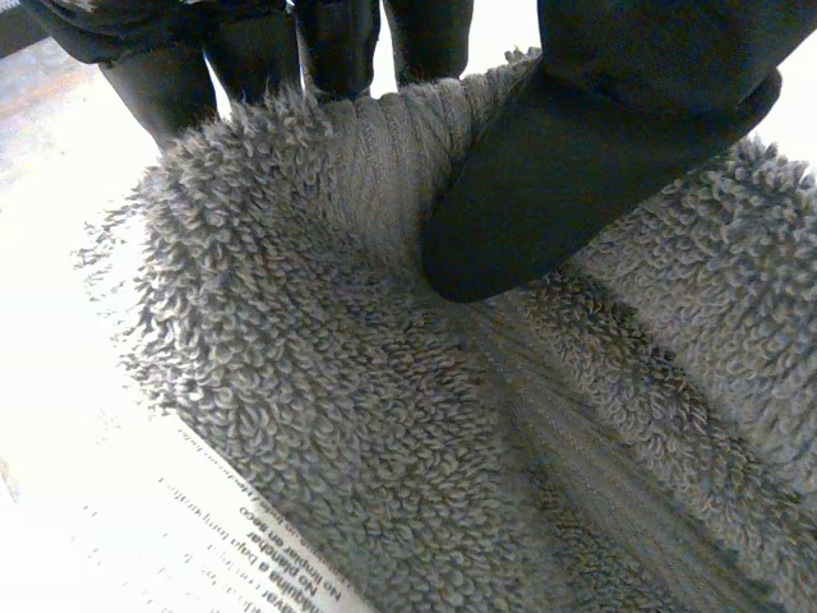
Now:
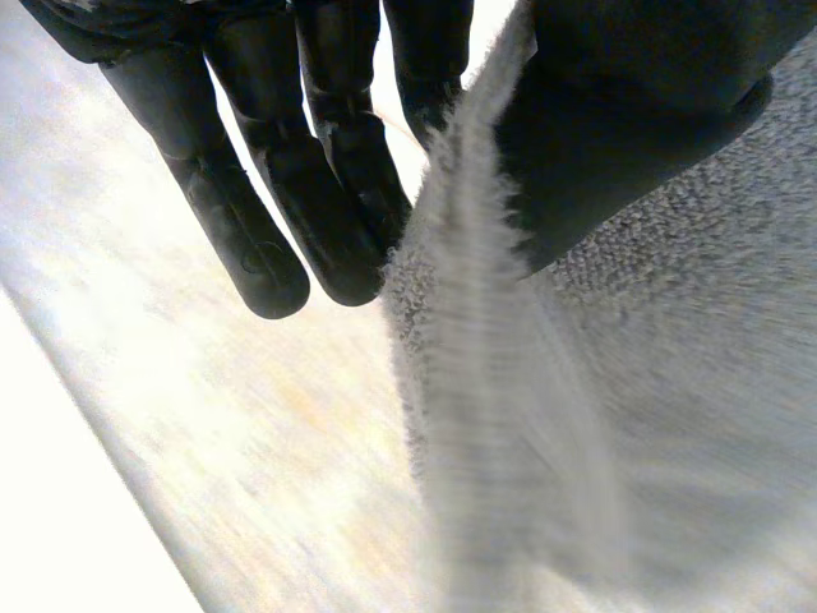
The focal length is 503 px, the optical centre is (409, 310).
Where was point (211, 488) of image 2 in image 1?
out of view
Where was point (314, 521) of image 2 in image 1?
out of view
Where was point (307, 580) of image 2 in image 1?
out of view
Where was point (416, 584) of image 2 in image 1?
out of view
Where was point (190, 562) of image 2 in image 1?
out of view
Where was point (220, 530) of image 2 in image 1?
out of view
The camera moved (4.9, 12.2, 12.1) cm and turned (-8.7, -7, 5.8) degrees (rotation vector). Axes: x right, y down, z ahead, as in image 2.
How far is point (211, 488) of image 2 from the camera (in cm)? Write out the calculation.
Match in image 1: out of view, so can't triangulate
Estimated depth ≈ 57.9 cm
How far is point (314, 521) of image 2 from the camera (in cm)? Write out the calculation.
Match in image 1: out of view, so can't triangulate
Estimated depth ≈ 54.6 cm
